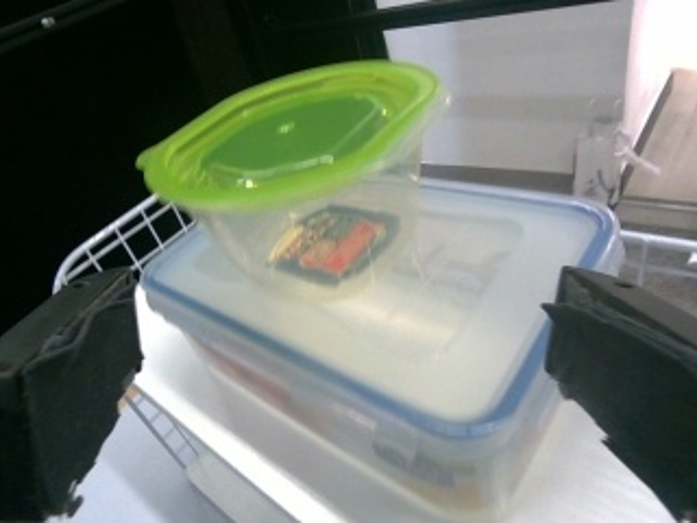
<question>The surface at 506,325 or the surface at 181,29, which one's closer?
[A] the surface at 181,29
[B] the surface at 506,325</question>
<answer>[B]</answer>
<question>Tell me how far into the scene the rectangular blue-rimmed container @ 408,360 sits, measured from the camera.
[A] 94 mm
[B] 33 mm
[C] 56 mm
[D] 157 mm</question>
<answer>[D]</answer>
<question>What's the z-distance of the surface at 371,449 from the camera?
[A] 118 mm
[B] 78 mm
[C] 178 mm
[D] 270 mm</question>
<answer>[C]</answer>
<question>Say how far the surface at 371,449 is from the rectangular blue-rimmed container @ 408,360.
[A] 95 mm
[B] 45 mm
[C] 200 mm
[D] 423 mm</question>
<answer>[B]</answer>
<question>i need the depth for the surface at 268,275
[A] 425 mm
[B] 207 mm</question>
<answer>[B]</answer>
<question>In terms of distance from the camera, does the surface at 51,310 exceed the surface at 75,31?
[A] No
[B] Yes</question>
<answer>[A]</answer>
